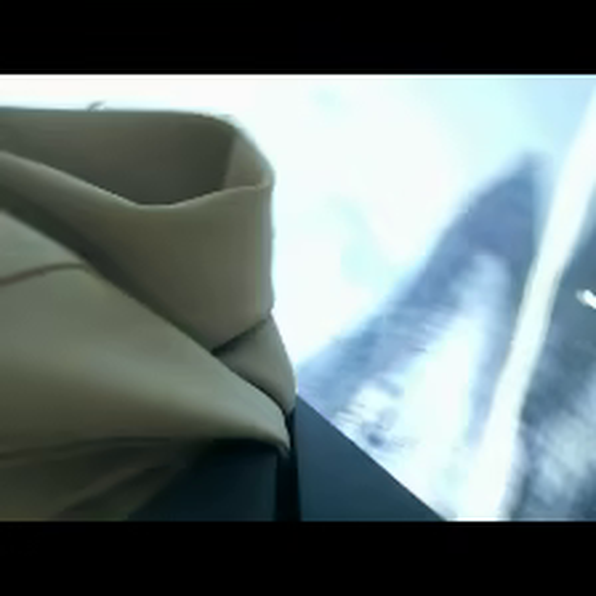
distance from camera to point (211, 91): 32.2 cm
point (280, 105) camera range: 33.7 cm
